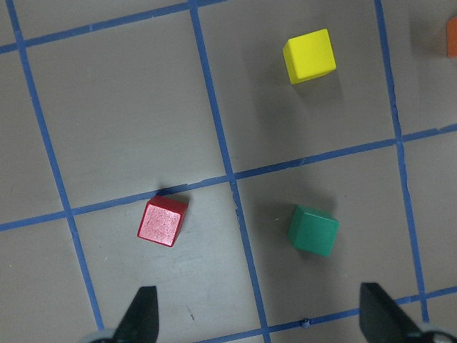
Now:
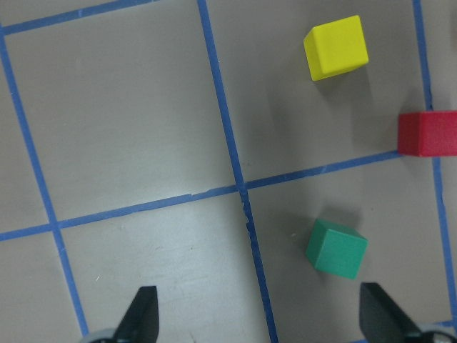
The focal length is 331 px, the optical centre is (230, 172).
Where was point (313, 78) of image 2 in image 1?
[291, 82]
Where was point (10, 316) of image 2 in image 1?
[29, 293]
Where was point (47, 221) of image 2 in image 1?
[62, 209]
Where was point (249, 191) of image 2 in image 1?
[238, 181]
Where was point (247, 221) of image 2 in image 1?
[236, 207]
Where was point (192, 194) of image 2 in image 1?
[188, 184]
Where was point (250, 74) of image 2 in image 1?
[238, 79]
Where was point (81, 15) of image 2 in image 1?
[91, 29]
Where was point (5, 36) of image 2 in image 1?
[26, 48]
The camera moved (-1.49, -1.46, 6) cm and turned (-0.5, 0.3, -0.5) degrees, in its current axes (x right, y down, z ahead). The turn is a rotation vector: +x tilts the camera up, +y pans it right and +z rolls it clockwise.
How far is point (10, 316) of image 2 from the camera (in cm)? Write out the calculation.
Match in image 1: (29, 293)
Lens distortion: small
With the camera's turn undone = (29, 293) rotated by (0.5, -0.3, 0.5) degrees = (26, 288)
Shift in y = 288 − 316 = -28 px
Pixels from centre = 288 − 172 = 116 px
Depth = (focal length × move down − pixels from centre × move ahead) / shift = (331 × (-1.46) − 116 × 6) / (-28) = (-483.26 − 696) / (-28) = -1179.26 / (-28) = 42.1 cm
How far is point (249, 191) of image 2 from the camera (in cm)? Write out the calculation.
Match in image 1: (238, 181)
Lens distortion: small
With the camera's turn undone = (238, 181) rotated by (0.5, -0.3, 0.5) degrees = (236, 178)
Shift in x = 236 − 249 = -13 px
Pixels from centre = 236 − 230 = 6 px
Depth = (focal length × move right − pixels from centre × move ahead) / shift = (331 × (-1.49) − 6 × 6) / (-13) = (-493.19 − 36) / (-13) = -529.19 / (-13) = 40.7 cm
